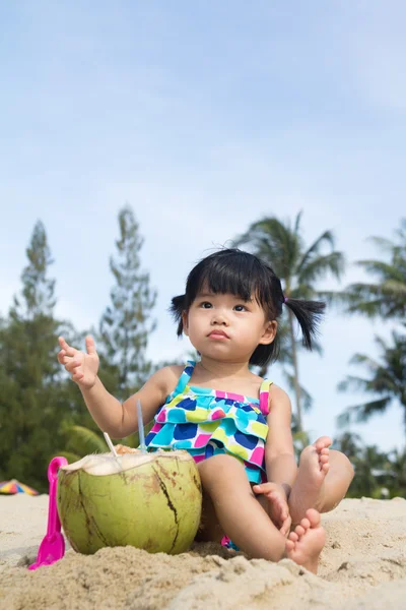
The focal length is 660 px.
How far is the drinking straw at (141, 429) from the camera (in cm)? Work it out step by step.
Opposite edges: (138, 400), (143, 452)
True size ≈ 20.1 cm
Size in the image = √((143 − 138)² + (452 − 400)²) = 52 px
Depth = focal length × true size ÷ size in the image = 660 × 20.1 ÷ 52 = 255.1 cm
